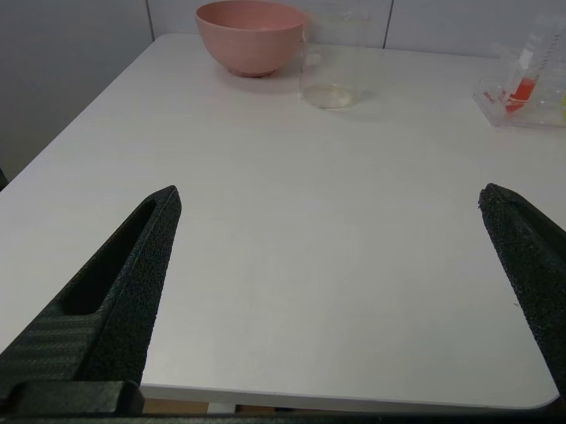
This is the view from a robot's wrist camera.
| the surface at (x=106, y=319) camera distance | 7.5 centimetres. |
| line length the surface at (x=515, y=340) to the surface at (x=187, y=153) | 32.5 centimetres. |
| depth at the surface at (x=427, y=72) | 55.0 centimetres. |
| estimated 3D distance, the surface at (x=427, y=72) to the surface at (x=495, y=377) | 45.6 centimetres. |
